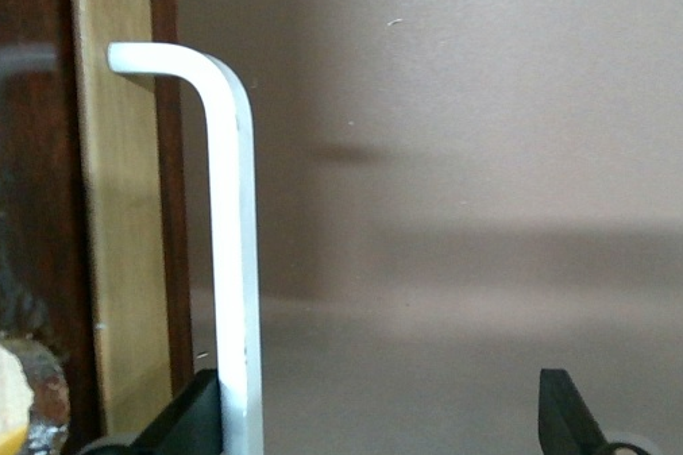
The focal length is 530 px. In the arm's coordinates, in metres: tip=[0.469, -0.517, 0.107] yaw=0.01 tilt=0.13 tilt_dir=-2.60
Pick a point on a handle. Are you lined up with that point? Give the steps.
Handle: at (234, 259)
Spot straight below the gripper: (424, 268)
Gap right in the image ≈ -0.033 m
Gap up in the image ≈ 0.048 m
Image right, in the arm's axes = (cos(yaw), sin(yaw)) = (cos(0.01), sin(0.01)) = (1.000, 0.010)
Image up, in the arm's axes = (-sin(yaw), cos(yaw)) = (-0.010, 1.000)
Move = gap right × image right + gap up × image up = -0.033 × (1.000, 0.010) + 0.048 × (-0.010, 1.000) = (-0.033, 0.048) m
Target = tip + move = (0.469, -0.517) + (-0.033, 0.048) = (0.436, -0.469) m
Length of the move = √((-0.033)² + 0.048²) = 0.058 m
Lined up (within 0.02 m)? 0.058 ≥ 0.02, so no
